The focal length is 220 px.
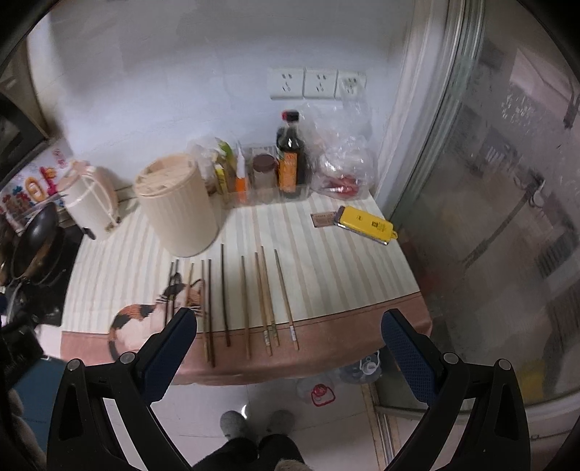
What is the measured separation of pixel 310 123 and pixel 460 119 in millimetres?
430

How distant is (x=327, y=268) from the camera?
53.7 centimetres

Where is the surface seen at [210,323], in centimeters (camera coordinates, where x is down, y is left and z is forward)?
(16.8, 17.6, 44.7)

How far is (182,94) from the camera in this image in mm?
447

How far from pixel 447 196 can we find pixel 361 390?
1073 mm

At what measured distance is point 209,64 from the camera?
400 millimetres

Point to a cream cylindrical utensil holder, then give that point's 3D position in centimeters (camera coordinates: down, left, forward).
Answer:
(179, 204), at (-8.8, 22.8, 41.6)

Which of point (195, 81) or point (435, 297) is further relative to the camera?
point (435, 297)

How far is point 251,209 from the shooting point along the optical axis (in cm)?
64.2

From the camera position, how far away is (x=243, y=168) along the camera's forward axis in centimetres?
53.7

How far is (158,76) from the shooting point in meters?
0.377

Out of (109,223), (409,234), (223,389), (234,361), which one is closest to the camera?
(234,361)

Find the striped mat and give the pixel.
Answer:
[326, 275]

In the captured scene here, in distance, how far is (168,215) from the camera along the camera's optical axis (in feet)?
1.372

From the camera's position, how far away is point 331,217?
633mm

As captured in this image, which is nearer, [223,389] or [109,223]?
[109,223]

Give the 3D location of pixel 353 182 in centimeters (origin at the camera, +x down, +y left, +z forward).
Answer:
(-18.8, -18.6, 61.7)

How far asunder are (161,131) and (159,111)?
0.068 m

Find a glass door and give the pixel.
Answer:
[489,217]

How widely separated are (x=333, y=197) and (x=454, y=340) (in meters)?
0.602

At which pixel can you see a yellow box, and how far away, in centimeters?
(368, 225), 59.4 centimeters
